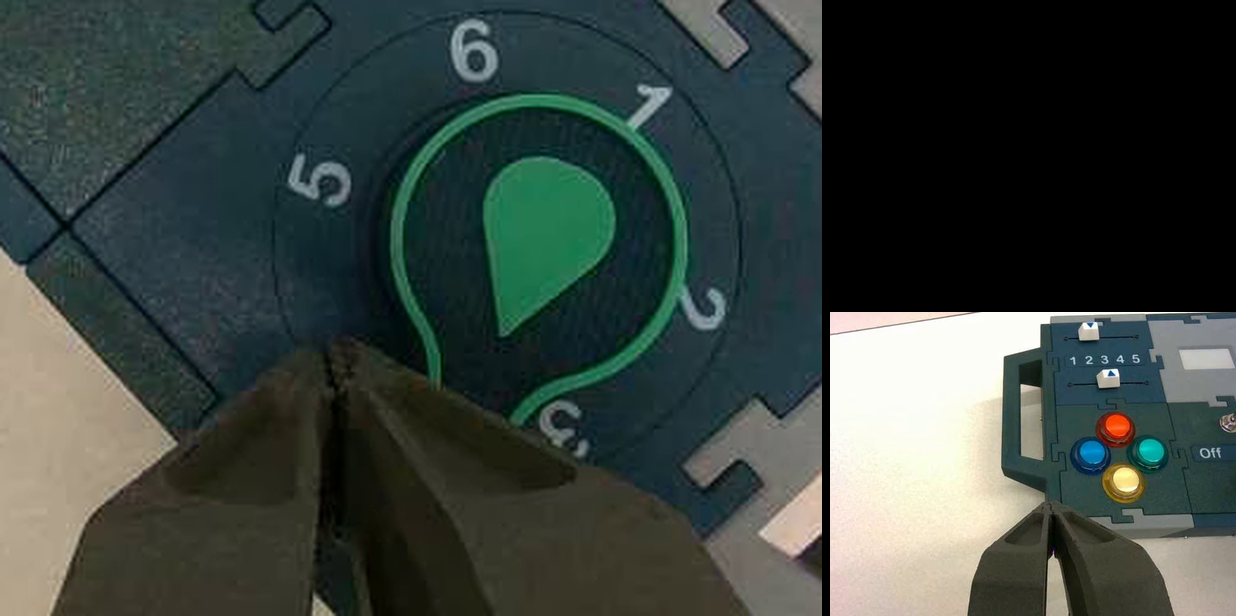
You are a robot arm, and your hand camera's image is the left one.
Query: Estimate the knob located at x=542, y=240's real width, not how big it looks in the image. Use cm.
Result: 4.1 centimeters.
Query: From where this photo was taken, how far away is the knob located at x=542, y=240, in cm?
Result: 13.7 centimeters.
